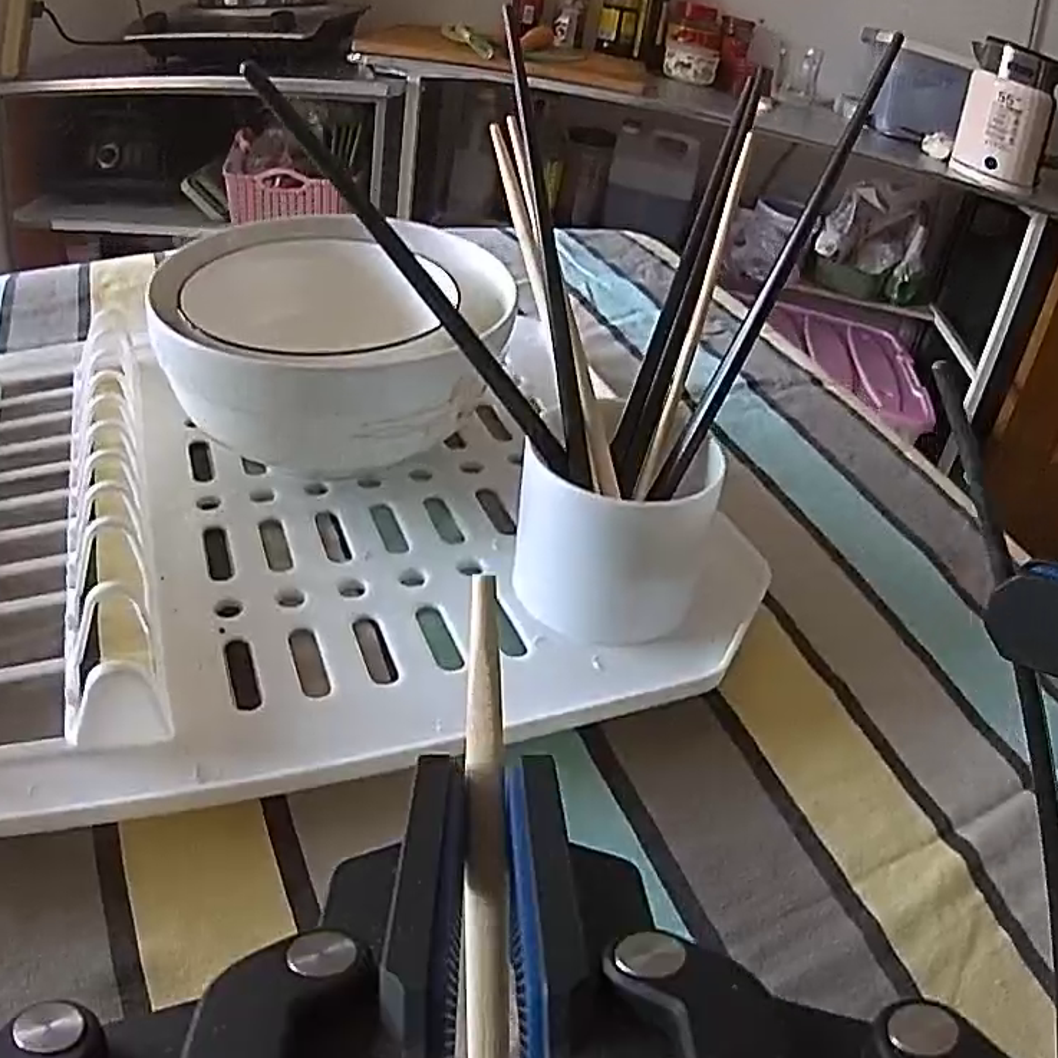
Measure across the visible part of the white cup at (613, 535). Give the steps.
Real span ≈ 6.4 cm
Endpoints: (517, 526), (706, 544)
Span in the image = √((706 − 517)² + (544 − 526)²) = 190 px
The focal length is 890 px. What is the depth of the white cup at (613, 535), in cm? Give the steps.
Distance from the camera = focal length × real span ÷ span in the image = 890 × 6.4 ÷ 190 = 30.0 cm
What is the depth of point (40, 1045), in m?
0.063
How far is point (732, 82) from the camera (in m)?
1.388
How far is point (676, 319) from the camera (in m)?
0.308
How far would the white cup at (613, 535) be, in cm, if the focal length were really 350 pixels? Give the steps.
Distance from the camera = focal length × real span ÷ span in the image = 350 × 6.4 ÷ 190 = 11.8 cm
